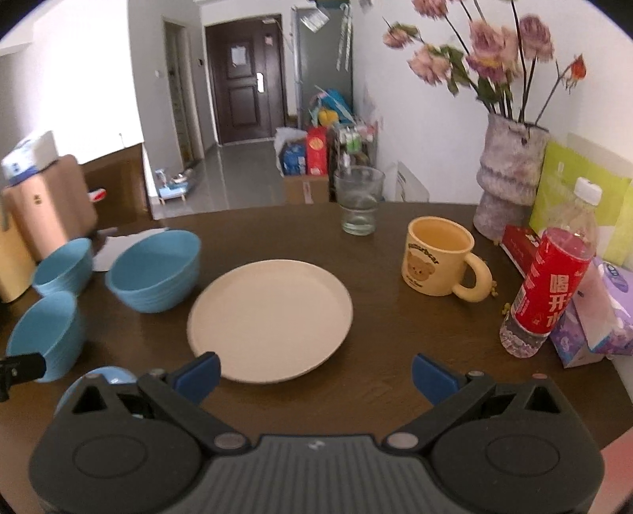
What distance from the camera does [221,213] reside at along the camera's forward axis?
625mm

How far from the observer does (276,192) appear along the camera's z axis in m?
2.72

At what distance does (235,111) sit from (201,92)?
0.71 m

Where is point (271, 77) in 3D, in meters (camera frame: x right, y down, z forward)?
(-0.732, -3.333, 3.790)

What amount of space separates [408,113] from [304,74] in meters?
1.88

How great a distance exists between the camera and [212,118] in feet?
13.56

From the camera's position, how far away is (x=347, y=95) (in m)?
2.55

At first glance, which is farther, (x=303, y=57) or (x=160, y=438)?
(x=303, y=57)

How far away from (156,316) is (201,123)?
447.5cm

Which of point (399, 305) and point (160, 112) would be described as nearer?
point (399, 305)

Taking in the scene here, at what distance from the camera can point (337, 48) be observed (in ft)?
7.19

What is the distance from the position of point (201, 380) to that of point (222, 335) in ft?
0.84

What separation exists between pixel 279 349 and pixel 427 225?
0.28 m

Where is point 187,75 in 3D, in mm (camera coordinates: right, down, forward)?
(-1839, -2961, 3044)

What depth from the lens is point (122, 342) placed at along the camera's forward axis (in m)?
0.35

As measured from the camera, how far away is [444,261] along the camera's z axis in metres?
0.35

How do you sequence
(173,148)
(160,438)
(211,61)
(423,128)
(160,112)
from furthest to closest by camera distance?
(211,61)
(173,148)
(160,112)
(423,128)
(160,438)

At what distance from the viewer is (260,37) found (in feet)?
10.83

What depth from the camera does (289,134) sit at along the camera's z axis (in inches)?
80.98

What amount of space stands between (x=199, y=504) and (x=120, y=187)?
3.157ft

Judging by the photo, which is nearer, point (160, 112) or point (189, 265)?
point (189, 265)

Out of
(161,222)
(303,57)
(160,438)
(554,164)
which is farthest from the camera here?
(303,57)

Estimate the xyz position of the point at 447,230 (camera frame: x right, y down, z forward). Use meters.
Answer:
(0.196, -0.084, 0.409)
